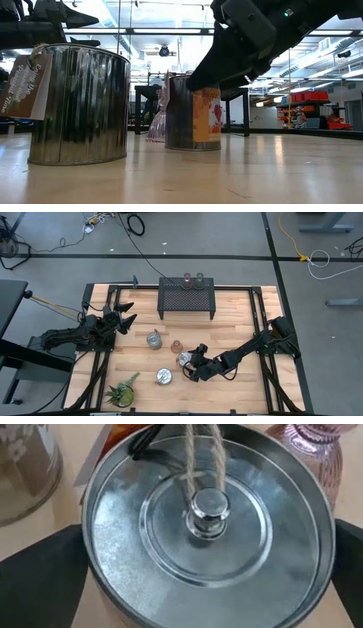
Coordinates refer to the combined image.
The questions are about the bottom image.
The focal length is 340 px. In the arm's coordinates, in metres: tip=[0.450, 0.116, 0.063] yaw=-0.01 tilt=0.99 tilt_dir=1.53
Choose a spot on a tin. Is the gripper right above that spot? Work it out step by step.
Tin: pixel (209, 532)
Going straight down, the gripper lands at: (210, 534)
Gap right in the image: about -0.001 m
Gap up in the image: about -0.004 m
Image right, in the arm's axes = (cos(yaw), sin(yaw)) = (cos(-0.01), sin(-0.01)) = (1.000, -0.010)
Image up, in the arm's axes = (-sin(yaw), cos(yaw)) = (0.010, 1.000)
Move = gap right * image right + gap up * image up = -0.001 * (1.000, -0.010) + (-0.004) * (0.010, 1.000) = (-0.001, -0.004) m
New position = tip + move = (0.450, 0.116) + (-0.001, -0.004) = (0.449, 0.112) m
Distance to move = sqrt((-0.001)^2 + (-0.004)^2) = 0.004 m
Lined up (within 0.02 m)? 0.004 < 0.02, so yes
